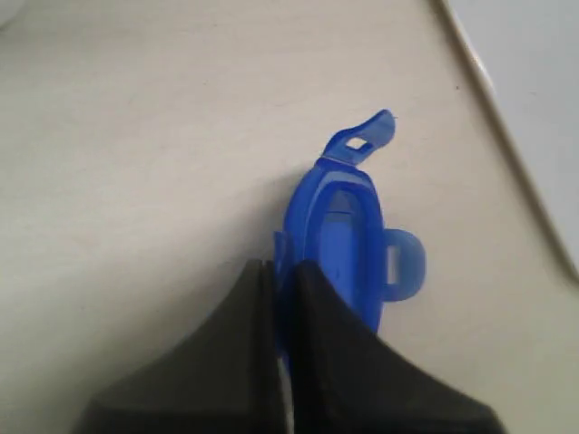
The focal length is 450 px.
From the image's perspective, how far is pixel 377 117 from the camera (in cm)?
21.4

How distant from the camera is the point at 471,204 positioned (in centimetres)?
22.5

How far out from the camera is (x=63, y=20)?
0.576 ft

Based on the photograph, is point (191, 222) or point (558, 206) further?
point (558, 206)

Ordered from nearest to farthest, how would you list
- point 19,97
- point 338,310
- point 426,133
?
point 338,310 → point 19,97 → point 426,133

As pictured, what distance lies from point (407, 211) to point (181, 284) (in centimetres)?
11.0

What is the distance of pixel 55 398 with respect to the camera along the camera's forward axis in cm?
16.2

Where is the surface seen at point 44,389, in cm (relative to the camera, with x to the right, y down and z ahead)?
(-8.6, 6.1, 16.1)

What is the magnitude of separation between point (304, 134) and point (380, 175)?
0.138ft

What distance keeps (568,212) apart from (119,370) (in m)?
0.235

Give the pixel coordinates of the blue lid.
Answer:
(344,244)

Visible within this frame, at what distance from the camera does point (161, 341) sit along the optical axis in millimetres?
175

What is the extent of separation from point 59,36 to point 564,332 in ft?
0.892

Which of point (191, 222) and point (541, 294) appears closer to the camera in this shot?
point (191, 222)

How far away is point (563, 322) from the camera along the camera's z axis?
23.5 centimetres

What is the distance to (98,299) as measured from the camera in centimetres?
16.9

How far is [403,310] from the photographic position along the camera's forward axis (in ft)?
0.687

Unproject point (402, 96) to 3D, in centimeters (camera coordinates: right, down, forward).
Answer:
(5.6, -6.0, 22.0)
